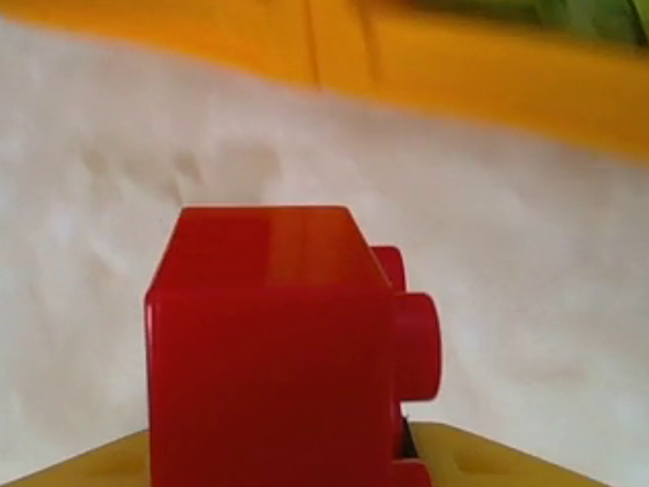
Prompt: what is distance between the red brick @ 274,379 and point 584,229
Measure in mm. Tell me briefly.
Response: Roughly 179 millimetres in a straight line.

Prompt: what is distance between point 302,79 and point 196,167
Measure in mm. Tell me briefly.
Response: Roughly 64 millimetres in a straight line.

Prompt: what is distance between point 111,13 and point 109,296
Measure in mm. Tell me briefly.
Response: Roughly 96 millimetres in a straight line.

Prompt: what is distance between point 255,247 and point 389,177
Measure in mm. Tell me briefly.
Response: Roughly 172 millimetres in a straight line.

